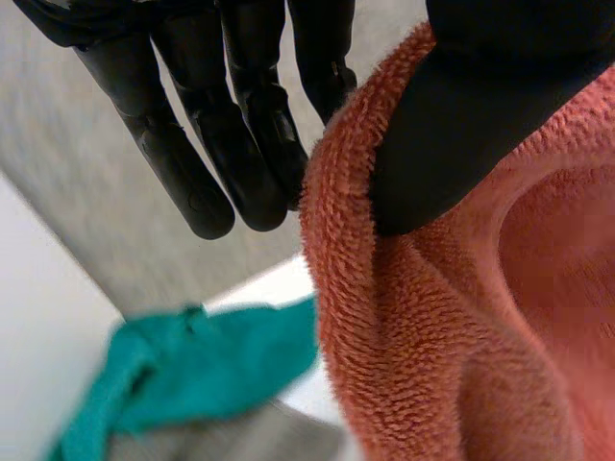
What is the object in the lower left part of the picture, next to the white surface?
It is a crumpled teal cloth.
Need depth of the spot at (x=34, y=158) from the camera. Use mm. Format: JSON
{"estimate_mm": 583}
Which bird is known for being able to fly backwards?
The hummingbird
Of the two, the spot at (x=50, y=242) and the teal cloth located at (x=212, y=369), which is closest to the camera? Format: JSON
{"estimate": "teal cloth located at (x=212, y=369)"}
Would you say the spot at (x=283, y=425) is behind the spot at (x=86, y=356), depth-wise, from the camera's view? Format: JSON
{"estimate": false}
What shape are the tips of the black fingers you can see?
Rounded
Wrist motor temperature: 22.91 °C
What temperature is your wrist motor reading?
Your wrist motor is reading 22.91 °C.
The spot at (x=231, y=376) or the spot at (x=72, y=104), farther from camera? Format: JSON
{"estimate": "spot at (x=72, y=104)"}
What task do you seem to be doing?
Handling cloths, perhaps folding or sorting them
